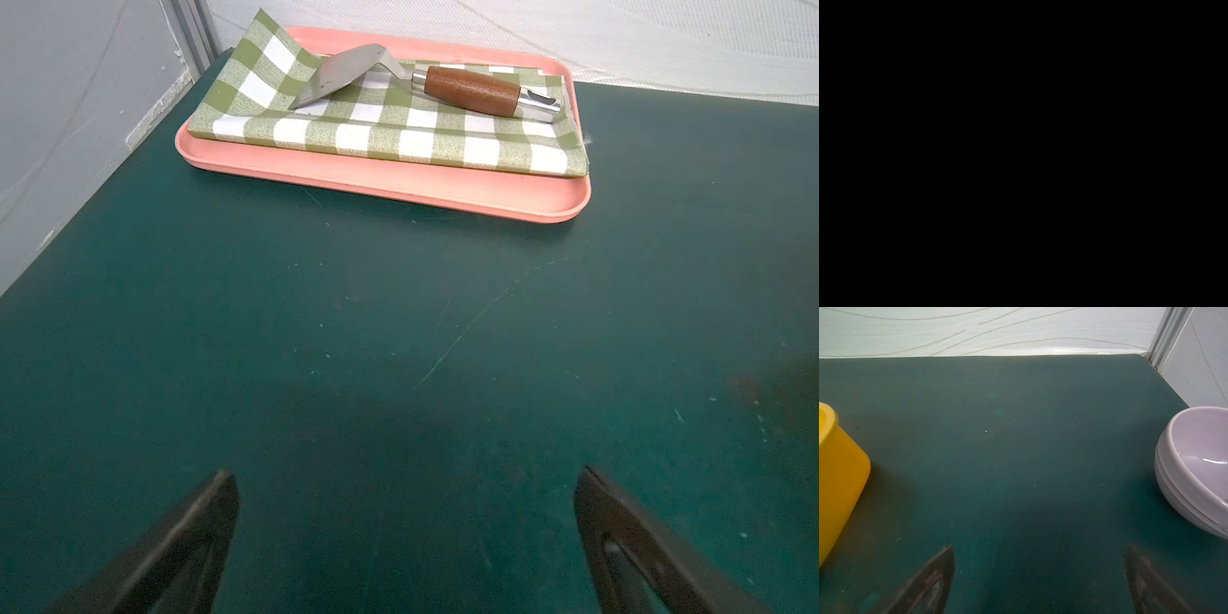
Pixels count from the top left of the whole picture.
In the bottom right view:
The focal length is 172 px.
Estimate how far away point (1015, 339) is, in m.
0.366
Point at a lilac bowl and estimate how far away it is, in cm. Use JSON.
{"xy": [1210, 472], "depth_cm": 18.0}
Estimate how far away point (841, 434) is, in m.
0.157
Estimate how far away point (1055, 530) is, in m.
0.167
